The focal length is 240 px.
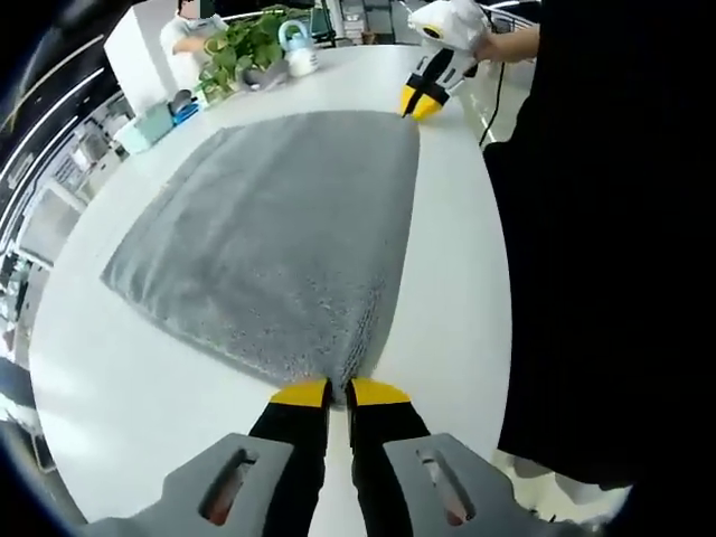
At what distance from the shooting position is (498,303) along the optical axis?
0.442 feet

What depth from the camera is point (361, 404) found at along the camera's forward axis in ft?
0.272

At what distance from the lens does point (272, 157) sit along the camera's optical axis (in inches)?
9.66

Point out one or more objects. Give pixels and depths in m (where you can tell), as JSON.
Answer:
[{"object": "grey towel", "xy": [279, 235], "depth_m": 0.179}, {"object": "small pale blue watering can", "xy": [297, 45]}, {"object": "white worktop", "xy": [112, 380]}, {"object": "pale green box", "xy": [145, 129]}, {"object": "leafy green plant", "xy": [241, 45]}]

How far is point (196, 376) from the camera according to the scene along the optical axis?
13.2 centimetres

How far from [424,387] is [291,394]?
2.92 inches

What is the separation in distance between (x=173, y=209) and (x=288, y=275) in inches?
8.05

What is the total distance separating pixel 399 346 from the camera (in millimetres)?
132

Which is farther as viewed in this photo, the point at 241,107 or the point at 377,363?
the point at 241,107

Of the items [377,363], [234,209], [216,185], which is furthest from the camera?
[216,185]

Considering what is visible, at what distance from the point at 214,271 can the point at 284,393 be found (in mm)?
125

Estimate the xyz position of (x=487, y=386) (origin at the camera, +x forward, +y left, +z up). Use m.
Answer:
(0.110, -0.083, -0.067)

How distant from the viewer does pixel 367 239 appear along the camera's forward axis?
0.555 ft

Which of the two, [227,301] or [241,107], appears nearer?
[227,301]

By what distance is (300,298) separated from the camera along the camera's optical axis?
0.148 m

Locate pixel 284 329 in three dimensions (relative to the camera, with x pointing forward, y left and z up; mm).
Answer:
(138, 38, -35)

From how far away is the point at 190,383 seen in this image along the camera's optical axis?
129mm

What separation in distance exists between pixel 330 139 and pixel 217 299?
0.216 m
